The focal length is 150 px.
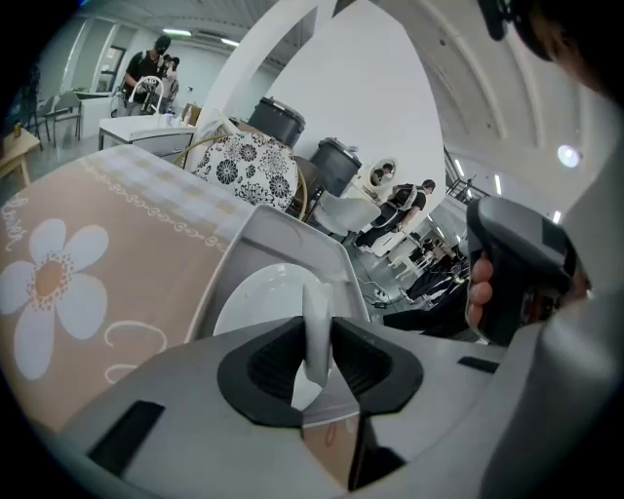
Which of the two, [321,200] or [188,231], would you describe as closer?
[188,231]

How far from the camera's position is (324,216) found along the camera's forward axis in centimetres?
108.3

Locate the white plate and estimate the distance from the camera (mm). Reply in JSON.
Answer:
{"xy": [255, 297], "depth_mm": 148}

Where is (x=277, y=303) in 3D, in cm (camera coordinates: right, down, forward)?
(-4.4, 6.7, 16.9)

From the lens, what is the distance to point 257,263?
0.187 m

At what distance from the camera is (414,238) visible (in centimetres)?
299.0

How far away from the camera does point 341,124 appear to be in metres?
1.767

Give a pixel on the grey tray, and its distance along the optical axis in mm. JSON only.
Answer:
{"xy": [262, 230], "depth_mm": 232}

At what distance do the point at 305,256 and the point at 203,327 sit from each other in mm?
184

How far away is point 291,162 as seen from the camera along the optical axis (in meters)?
0.552

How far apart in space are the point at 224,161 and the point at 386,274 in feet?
9.409

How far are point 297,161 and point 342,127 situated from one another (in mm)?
1166

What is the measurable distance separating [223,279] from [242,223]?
12.1 centimetres

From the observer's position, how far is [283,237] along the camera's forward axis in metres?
0.252

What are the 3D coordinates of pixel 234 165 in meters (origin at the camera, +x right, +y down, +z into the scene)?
(-0.306, -0.319, 0.485)

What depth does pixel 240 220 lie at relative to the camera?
0.237 m

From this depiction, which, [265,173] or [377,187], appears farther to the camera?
[377,187]

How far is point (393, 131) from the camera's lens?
184.9 centimetres

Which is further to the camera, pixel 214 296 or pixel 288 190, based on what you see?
pixel 288 190
